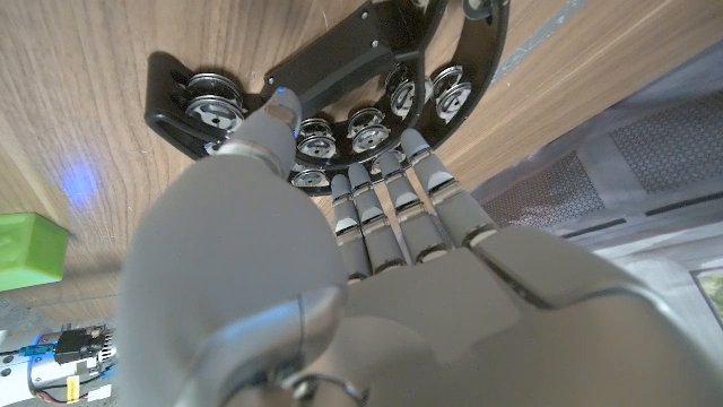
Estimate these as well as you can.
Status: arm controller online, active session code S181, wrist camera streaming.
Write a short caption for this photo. A grey robotic hand reaches toward a black tambourine on a wooden table.
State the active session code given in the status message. S181
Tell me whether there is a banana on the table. No, there is no banana on the table.
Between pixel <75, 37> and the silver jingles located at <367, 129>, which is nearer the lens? pixel <75, 37>
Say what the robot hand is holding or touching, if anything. The hand's fingers are at the edge of a black tambourine, seemingly touching or about to grasp it.
